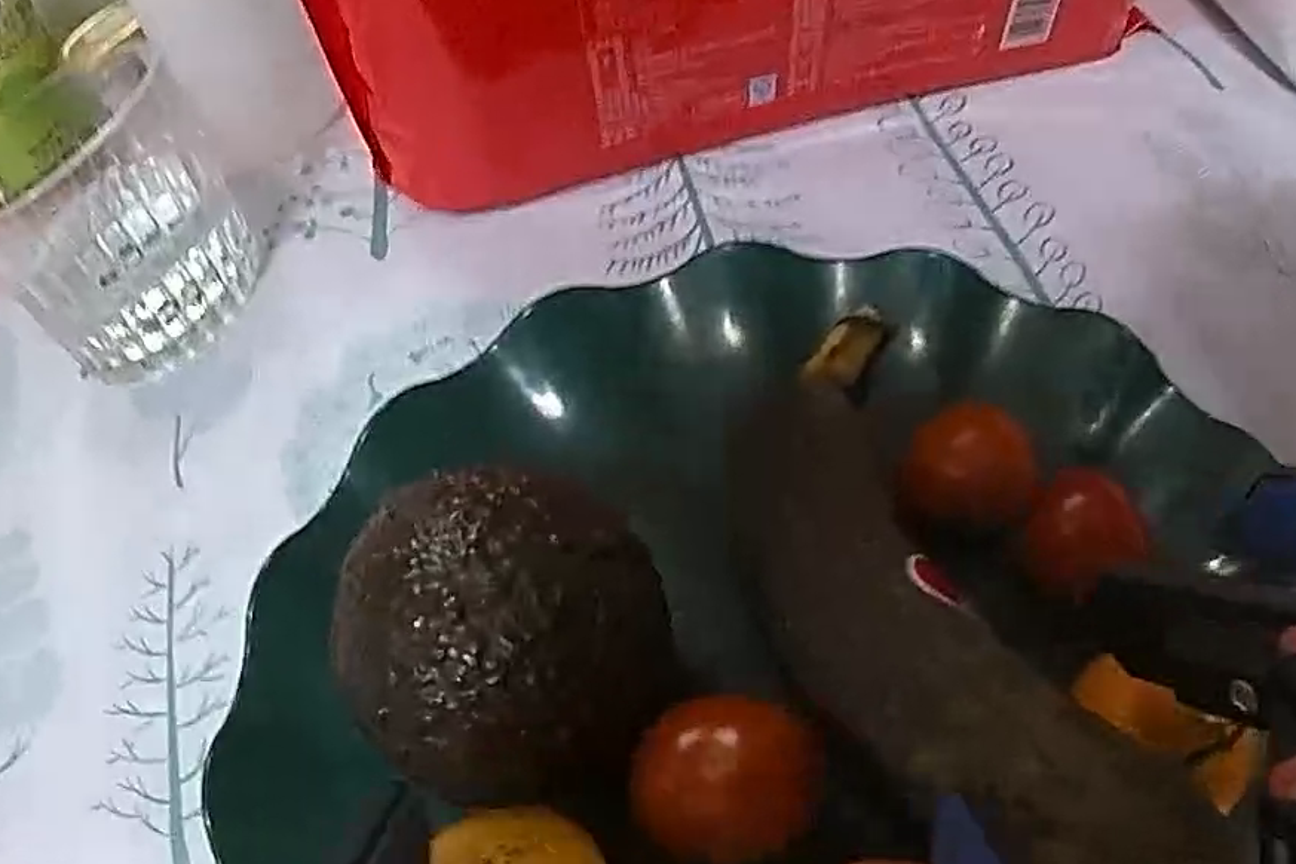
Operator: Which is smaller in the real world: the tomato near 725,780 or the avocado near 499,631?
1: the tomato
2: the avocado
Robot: 1: the tomato
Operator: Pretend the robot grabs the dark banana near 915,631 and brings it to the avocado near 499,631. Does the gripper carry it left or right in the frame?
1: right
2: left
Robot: 2: left
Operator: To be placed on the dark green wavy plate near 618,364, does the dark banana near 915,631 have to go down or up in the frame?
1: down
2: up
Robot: 2: up
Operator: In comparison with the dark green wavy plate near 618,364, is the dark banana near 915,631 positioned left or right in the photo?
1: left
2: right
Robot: 2: right
